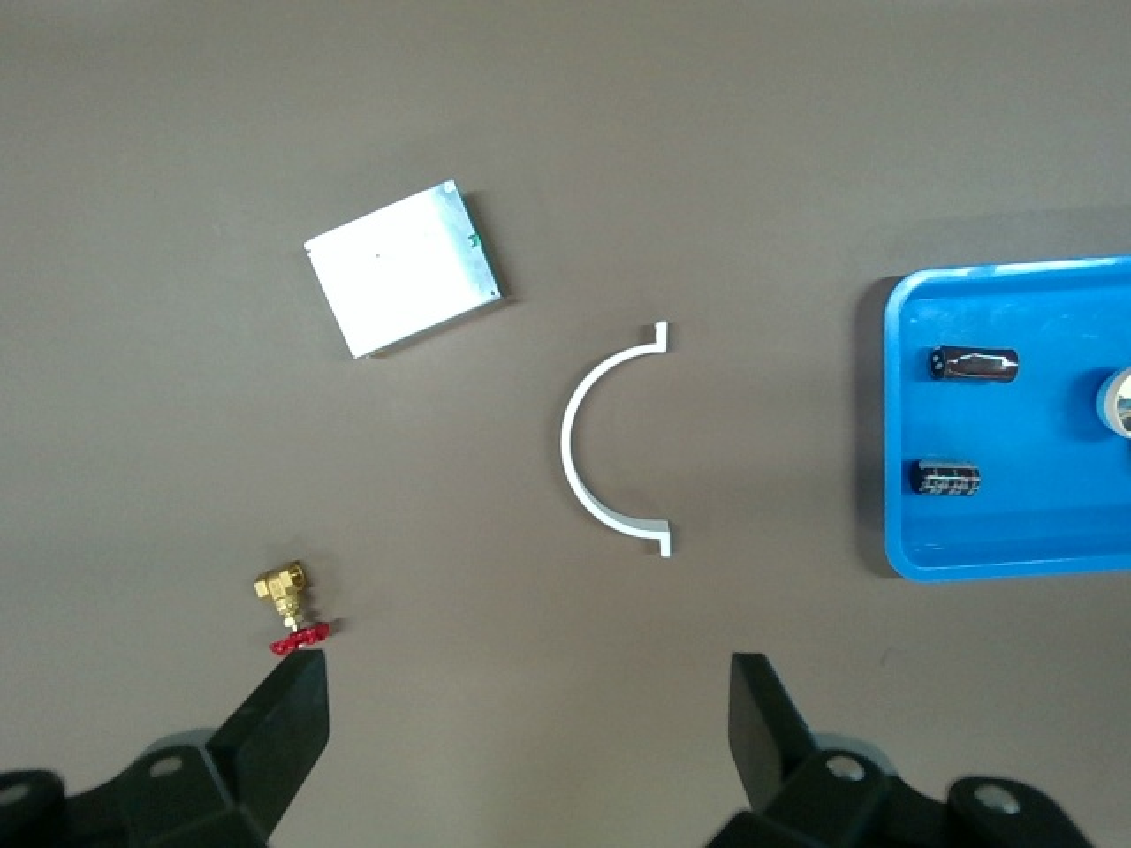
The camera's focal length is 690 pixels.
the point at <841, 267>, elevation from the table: 0 inches
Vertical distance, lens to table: 23 inches
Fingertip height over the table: 17 inches
